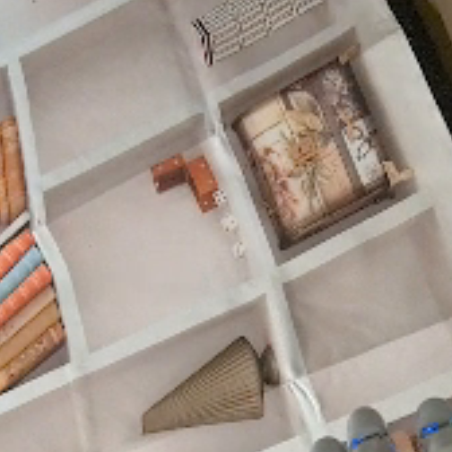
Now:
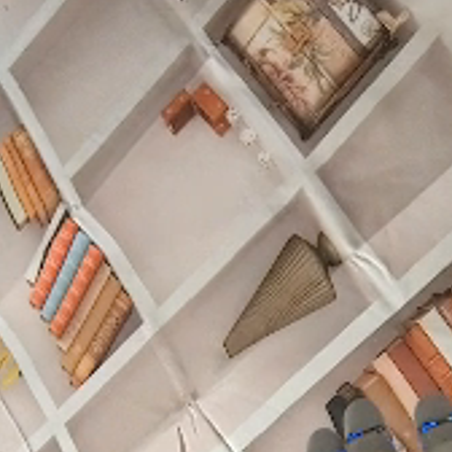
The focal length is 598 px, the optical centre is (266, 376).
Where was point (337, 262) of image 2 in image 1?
[275, 382]
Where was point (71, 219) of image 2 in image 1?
[30, 231]
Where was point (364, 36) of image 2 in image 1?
[366, 176]
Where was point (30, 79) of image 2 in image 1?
[39, 77]
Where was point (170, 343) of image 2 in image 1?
[89, 394]
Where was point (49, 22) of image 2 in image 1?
[75, 31]
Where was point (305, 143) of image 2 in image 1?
[280, 253]
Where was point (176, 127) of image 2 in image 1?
[162, 186]
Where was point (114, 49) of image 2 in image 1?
[128, 85]
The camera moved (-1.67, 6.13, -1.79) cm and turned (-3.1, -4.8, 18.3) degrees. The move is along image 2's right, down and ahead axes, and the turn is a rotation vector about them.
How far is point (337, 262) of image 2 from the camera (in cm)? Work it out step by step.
Match in image 1: (275, 382)
Lens distortion: small, but non-square pixels can throw off triangulation
Depth by eye ≈ 54.0 cm
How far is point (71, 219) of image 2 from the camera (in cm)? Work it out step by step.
Match in image 1: (30, 231)
Lens distortion: small, but non-square pixels can throw off triangulation
Depth by eye ≈ 65.5 cm
